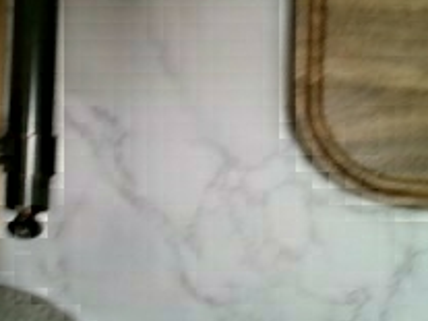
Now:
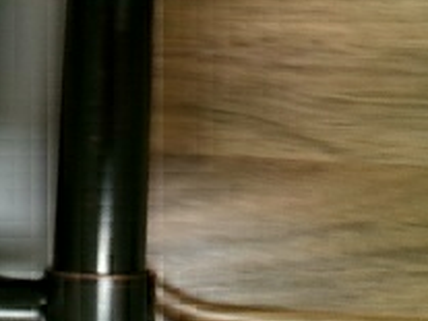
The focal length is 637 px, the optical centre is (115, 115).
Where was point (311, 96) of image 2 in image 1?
out of view
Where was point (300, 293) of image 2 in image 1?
out of view
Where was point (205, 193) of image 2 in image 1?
[385, 111]
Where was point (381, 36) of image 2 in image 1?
out of view
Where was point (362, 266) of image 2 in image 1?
out of view
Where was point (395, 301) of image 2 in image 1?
out of view
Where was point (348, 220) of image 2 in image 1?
out of view
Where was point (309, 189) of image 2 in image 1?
out of view
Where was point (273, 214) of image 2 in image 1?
out of view
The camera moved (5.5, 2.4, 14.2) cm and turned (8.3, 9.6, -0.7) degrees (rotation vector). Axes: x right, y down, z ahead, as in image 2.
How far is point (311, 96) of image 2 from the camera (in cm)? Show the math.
In image 1: out of view, so can't triangulate
Estimated depth ≈ 21.9 cm
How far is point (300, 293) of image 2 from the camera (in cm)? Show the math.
In image 1: out of view, so can't triangulate
Estimated depth ≈ 21.2 cm
